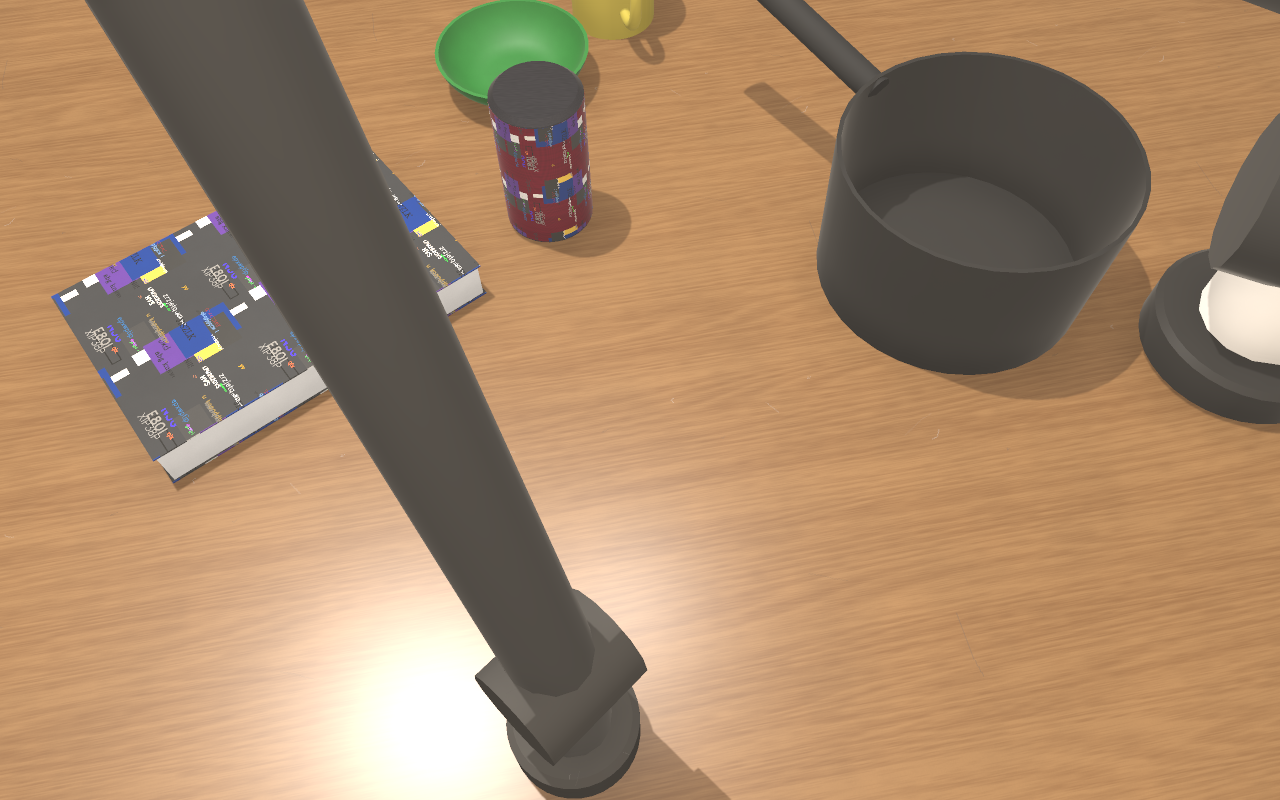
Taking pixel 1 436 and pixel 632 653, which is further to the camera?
pixel 1 436

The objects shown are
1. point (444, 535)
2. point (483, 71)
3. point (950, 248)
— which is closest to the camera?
point (444, 535)

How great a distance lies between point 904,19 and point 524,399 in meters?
0.514

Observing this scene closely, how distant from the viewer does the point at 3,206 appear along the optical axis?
2.560 feet

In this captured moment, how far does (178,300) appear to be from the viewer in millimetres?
688

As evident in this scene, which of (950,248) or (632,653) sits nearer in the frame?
(632,653)

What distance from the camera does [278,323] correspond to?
0.677 metres

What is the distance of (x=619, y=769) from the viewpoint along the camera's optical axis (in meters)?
0.522

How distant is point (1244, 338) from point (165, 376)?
70.9cm

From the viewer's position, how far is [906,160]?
770 mm

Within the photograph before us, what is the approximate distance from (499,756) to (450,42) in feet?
1.935

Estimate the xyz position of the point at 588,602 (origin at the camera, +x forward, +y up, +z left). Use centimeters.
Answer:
(45.7, -9.4, 2.4)

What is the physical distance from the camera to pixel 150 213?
775 mm

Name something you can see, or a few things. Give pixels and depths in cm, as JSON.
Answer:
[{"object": "bowl", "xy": [507, 43], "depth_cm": 86.8}]

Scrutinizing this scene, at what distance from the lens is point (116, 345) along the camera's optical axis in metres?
0.668

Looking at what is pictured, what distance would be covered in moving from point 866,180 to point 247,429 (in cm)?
49.2

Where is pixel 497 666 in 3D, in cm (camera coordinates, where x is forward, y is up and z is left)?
(44.6, -12.1, 6.5)

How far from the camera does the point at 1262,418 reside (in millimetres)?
652
